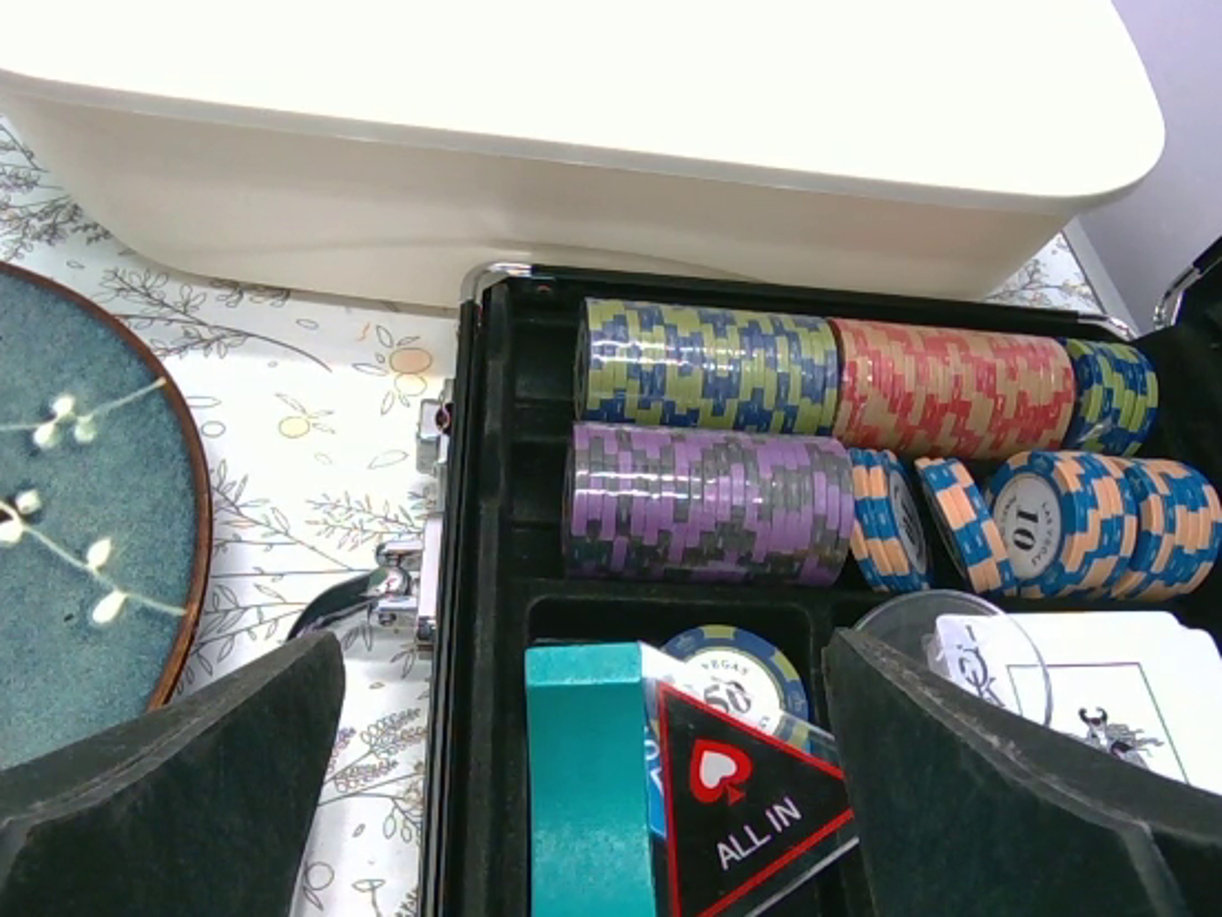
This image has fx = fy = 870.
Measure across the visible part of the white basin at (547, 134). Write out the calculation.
Real size ≈ 30.6 cm
Edges: (34, 153), (1158, 153)
Size in pixels = 1158 - 34 = 1124 px
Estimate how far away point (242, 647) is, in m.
0.213
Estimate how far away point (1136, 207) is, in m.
0.366
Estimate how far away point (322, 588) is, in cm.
22.4
